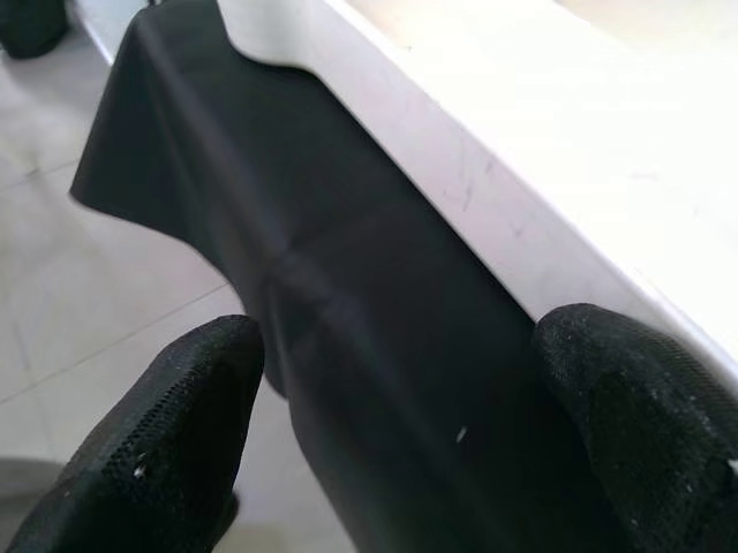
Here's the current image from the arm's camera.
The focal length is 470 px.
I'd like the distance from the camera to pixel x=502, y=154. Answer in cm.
10.0
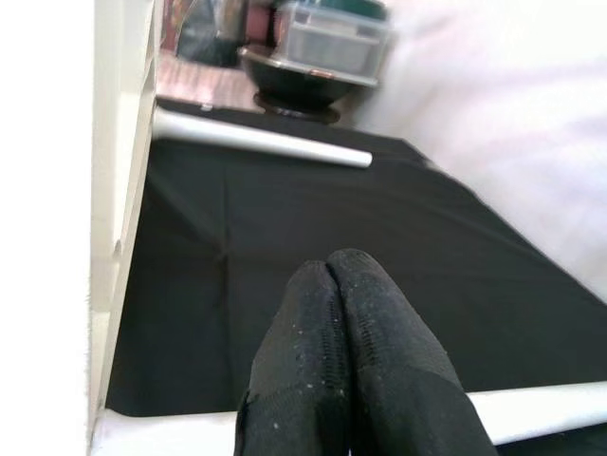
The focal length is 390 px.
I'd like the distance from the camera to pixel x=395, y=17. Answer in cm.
100.4
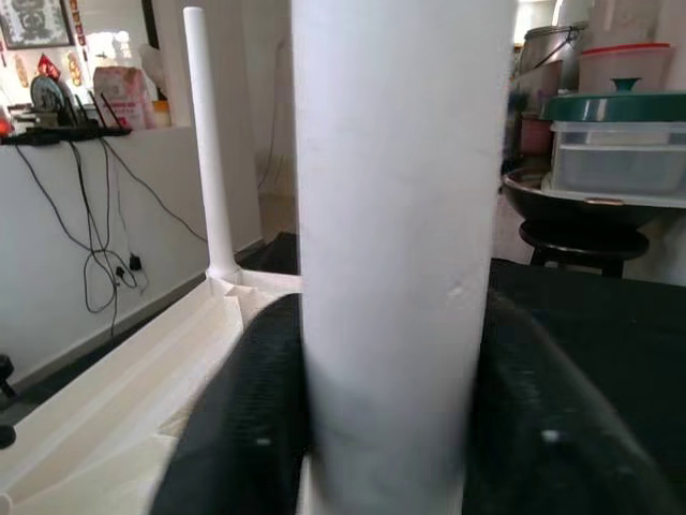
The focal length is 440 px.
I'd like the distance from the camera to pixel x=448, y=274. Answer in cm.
6.1
